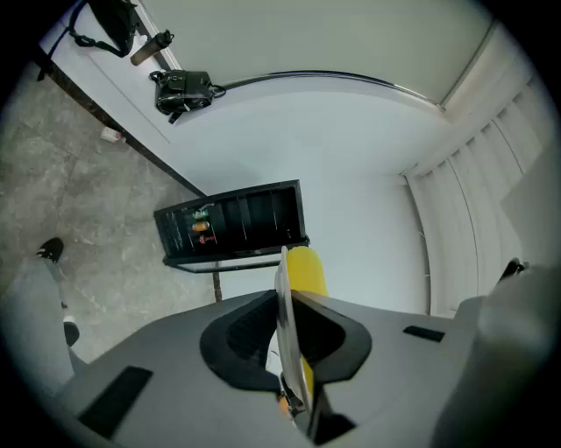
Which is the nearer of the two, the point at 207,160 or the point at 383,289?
the point at 207,160

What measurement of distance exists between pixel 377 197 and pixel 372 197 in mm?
87

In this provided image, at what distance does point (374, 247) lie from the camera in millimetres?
1405

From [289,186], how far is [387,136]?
42.06 inches

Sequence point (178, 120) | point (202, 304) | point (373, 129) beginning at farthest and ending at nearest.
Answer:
point (202, 304) > point (373, 129) > point (178, 120)

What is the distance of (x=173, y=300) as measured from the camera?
31.51 inches

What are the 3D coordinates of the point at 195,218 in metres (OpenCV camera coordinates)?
(-0.662, -0.049, 0.920)

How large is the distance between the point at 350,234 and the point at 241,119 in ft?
5.022

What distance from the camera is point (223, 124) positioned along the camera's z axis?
2.210ft

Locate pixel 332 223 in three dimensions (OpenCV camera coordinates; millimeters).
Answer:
(613, -13, 1496)

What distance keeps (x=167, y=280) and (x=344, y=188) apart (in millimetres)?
2081

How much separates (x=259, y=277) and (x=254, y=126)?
138.5 cm

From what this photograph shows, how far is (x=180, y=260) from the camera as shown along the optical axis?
80.1 centimetres

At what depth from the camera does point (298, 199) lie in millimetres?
770

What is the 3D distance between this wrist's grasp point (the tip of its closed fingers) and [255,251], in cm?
70.2

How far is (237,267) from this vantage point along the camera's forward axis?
1134mm

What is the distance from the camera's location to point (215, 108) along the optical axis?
0.569 meters

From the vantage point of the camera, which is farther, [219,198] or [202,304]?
[202,304]

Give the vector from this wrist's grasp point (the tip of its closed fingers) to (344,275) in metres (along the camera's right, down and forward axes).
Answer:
(0.725, 0.525, 1.258)

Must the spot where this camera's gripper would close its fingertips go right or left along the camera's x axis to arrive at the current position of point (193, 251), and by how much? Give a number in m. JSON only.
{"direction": "left", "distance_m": 0.648}

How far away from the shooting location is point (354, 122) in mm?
745

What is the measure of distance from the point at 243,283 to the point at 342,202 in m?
1.510

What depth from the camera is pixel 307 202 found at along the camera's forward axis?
1.558 metres

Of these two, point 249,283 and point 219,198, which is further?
point 249,283

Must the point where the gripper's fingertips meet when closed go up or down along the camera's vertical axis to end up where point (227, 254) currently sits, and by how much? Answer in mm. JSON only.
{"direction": "down", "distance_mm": 131}

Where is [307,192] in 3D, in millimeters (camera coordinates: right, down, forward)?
(326, -391, 1578)

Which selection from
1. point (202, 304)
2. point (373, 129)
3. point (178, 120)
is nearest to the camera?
point (178, 120)
